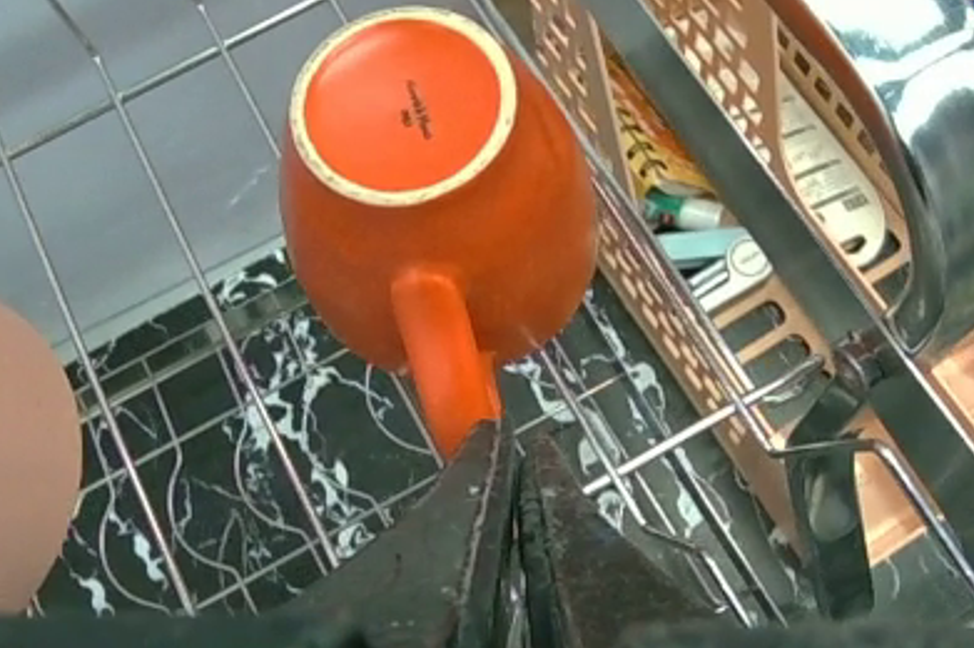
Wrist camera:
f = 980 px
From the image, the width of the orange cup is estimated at 0.066 m.
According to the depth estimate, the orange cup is 0.158 m from the camera.
